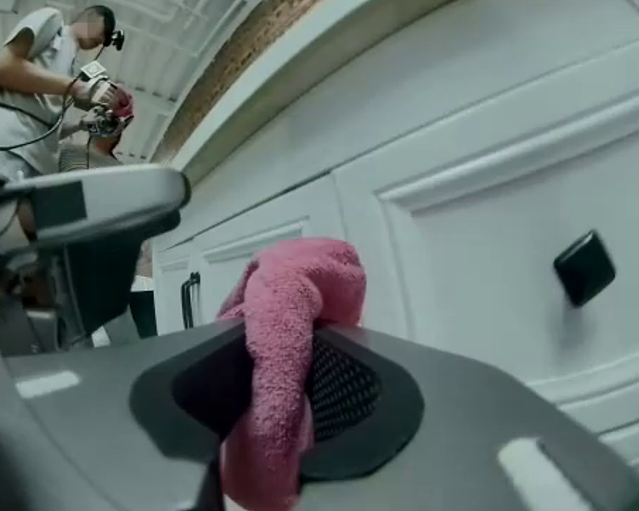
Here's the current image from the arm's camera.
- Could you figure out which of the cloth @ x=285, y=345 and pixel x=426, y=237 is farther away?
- pixel x=426, y=237
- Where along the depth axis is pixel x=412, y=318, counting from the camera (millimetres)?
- about 141 millimetres
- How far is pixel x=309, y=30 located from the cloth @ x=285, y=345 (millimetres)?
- about 222 millimetres
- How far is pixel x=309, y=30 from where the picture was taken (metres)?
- about 0.12 metres
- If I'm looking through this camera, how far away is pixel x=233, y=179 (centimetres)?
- about 25 centimetres
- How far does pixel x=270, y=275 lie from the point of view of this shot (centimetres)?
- about 10 centimetres
